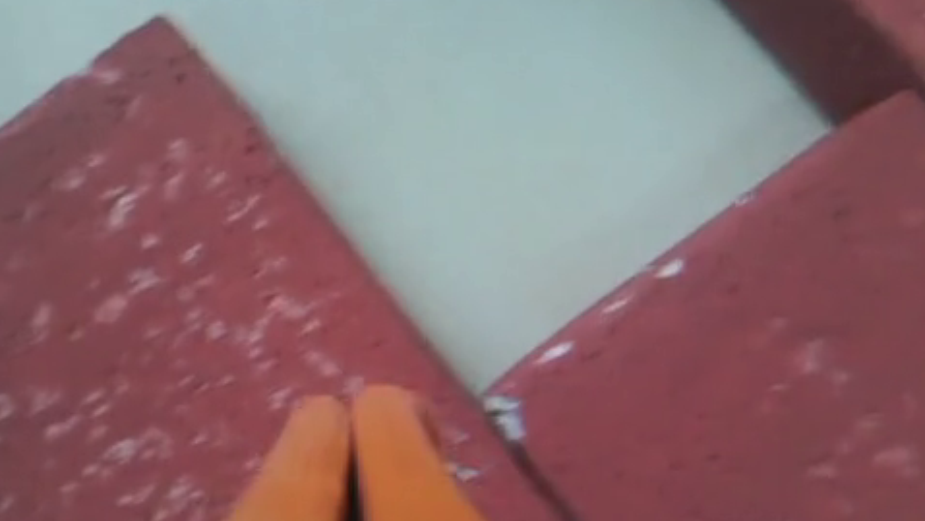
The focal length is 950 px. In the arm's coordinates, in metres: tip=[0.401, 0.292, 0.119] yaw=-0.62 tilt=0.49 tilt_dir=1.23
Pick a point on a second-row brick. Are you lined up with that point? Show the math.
Second-row brick: at (792, 448)
Where the gripper would land: (407, 406)
Error right in the picture ≈ 0.078 m
Error up in the picture ≈ -0.006 m
Picture right, in the arm's axes = (cos(yaw), sin(yaw)) = (cos(-0.62), sin(-0.62)) = (0.814, -0.581)
Picture up, in the arm's axes = (-sin(yaw), cos(yaw)) = (0.581, 0.814)
Move = error right * picture right + error up * picture up = 0.078 * (0.814, -0.581) + (-0.006) * (0.581, 0.814) = (0.060, -0.050) m
Goal = tip + move = (0.401, 0.292) + (0.060, -0.050) = (0.461, 0.242) m
Length of the move = sqrt(0.060^2 + (-0.050)^2) = 0.078 m
Lined up (within 0.02 m)? 0.078 >= 0.02, so no
